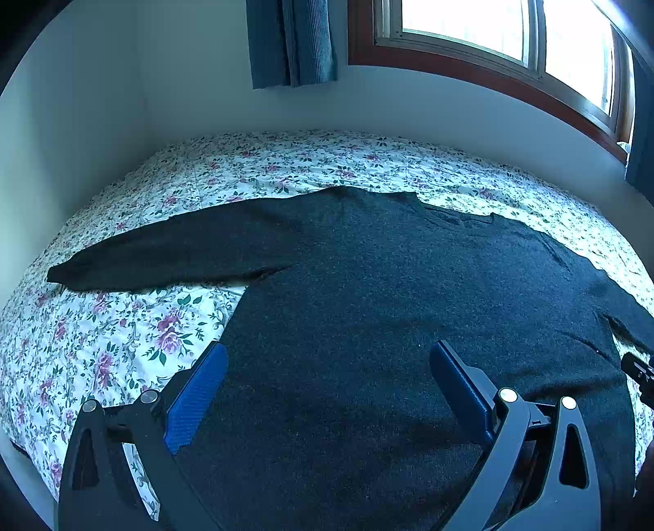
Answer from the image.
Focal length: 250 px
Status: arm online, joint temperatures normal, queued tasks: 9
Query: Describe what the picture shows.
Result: A dark long-sleeved top lies spread out on a flower-patterned bed by a window, with gripper jaws reaching in from the bottom of the view.
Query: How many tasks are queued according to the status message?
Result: 9 tasks
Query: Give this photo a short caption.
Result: Dark shirt on a floral bed
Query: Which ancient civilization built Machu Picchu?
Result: The Inca
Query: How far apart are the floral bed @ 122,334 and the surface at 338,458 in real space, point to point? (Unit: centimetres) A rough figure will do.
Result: 24
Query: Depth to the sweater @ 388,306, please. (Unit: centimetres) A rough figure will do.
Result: 23
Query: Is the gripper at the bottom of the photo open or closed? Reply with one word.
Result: Open
